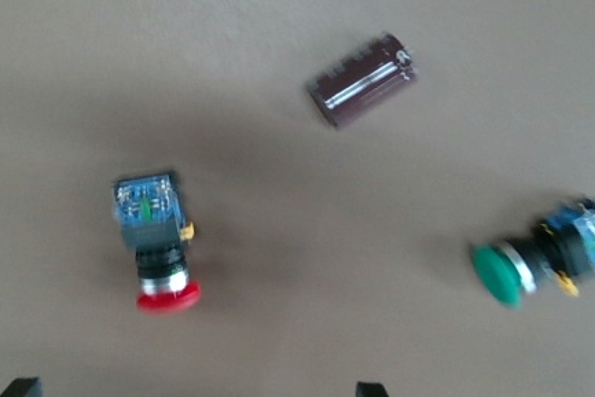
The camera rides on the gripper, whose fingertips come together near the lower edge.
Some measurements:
Aiming the tool tip at the green-capped button @ (544, 257) without moving forward requires 7 in to the right and 0 in up.
For the fingertips to be even with the red button @ (155, 246), the arm must advance 5 in.
The fingertips would draw level with the green-capped button @ (544, 257) after a forward move of 6 in.
